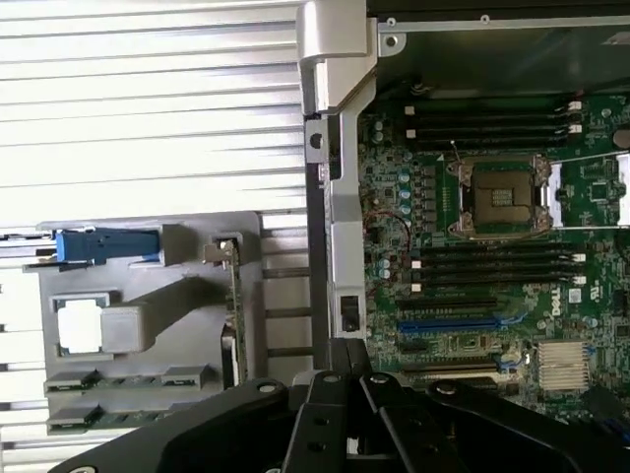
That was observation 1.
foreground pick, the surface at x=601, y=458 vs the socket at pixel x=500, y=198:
The surface at x=601, y=458.
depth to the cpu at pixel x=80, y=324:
35.2 centimetres.
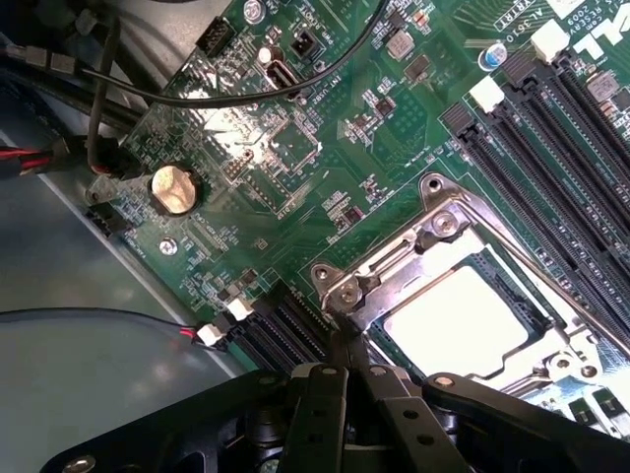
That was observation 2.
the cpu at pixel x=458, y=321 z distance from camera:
14.8 centimetres.
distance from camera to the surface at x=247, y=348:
17.8 centimetres.
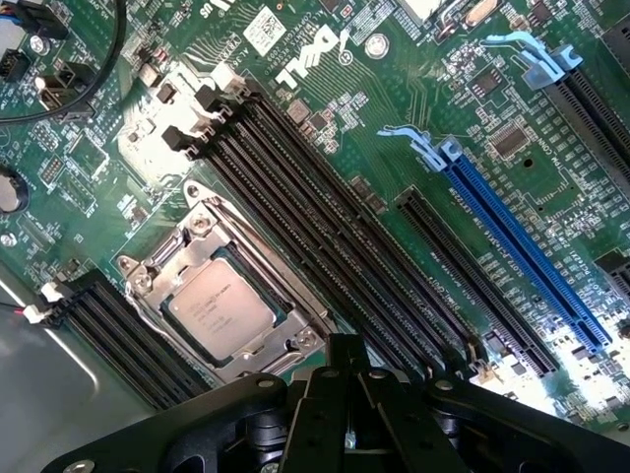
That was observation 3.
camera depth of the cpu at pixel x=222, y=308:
17.8 centimetres.
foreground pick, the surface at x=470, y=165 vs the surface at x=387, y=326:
The surface at x=470, y=165.
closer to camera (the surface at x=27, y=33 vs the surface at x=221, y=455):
The surface at x=221, y=455.
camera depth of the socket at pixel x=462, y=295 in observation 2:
14.5 centimetres.
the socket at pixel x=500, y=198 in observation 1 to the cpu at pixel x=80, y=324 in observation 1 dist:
40.4 centimetres.
